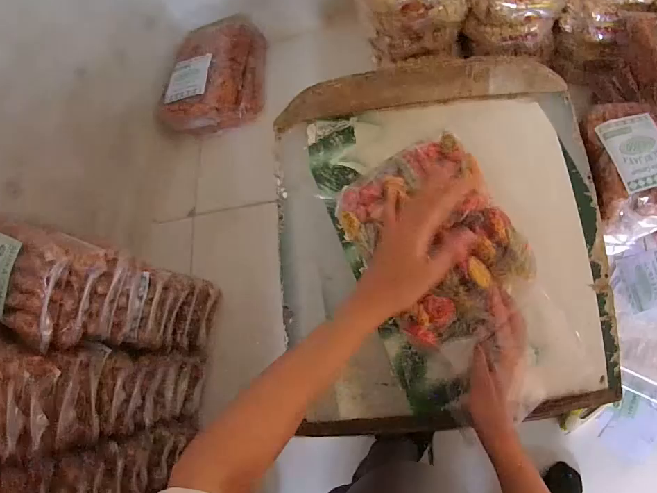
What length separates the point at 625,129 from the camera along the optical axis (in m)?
0.432

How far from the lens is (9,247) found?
1.256ft

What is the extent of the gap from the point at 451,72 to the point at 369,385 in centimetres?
37.5

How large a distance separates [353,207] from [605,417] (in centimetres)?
49.9

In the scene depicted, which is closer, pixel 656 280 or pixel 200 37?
pixel 656 280

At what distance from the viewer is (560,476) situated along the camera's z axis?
0.486 metres

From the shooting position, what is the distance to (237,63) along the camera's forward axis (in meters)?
0.767

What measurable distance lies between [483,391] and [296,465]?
1.241 ft

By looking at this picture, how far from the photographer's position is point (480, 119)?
0.495 m

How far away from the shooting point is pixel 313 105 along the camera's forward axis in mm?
509

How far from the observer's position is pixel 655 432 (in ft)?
1.575

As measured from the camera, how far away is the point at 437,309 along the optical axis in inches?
16.48

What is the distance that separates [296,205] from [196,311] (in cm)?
27.3

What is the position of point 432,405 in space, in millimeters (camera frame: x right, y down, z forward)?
(113, 174, 435)

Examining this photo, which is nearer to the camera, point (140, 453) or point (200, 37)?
point (140, 453)

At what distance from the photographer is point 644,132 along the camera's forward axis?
425 millimetres

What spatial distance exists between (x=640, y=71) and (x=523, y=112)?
0.817 feet

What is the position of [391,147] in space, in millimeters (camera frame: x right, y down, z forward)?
(77, -125, 519)

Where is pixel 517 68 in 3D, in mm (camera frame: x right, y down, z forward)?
(223, -217, 444)

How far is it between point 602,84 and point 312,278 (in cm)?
58.5
